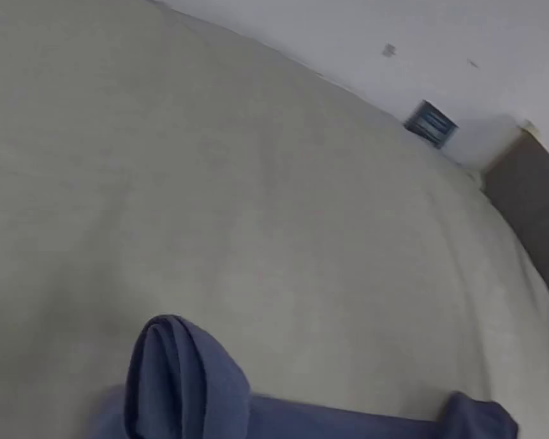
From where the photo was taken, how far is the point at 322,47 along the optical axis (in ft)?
3.473

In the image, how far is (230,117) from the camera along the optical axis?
0.522 metres

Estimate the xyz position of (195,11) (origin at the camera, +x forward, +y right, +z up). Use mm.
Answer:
(947, -196, 616)

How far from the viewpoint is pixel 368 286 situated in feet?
1.418

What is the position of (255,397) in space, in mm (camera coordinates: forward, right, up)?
(253, -11, -134)

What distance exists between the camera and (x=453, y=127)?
1257 mm

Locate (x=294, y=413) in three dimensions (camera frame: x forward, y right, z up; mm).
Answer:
(254, 20, -148)

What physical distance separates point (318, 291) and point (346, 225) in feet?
0.472

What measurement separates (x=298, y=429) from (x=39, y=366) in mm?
195

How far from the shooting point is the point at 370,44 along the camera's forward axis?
1.056m

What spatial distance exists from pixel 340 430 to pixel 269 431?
7.4 centimetres

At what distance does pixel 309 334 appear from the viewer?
1.079 ft

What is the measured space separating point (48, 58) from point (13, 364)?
1.394 ft

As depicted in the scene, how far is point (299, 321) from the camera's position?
33.2 cm

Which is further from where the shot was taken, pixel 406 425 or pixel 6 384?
pixel 406 425

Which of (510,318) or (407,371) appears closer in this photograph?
(407,371)

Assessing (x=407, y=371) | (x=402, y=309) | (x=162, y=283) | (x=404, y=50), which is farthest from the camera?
(x=404, y=50)

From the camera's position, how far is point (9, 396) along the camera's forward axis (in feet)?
0.521

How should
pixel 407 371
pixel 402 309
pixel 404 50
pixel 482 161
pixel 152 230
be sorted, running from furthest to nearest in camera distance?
pixel 482 161
pixel 404 50
pixel 402 309
pixel 407 371
pixel 152 230

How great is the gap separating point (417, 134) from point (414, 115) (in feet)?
0.261

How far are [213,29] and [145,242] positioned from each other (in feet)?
2.465

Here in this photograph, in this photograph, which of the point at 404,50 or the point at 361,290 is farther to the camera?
the point at 404,50

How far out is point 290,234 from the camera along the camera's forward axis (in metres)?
0.408
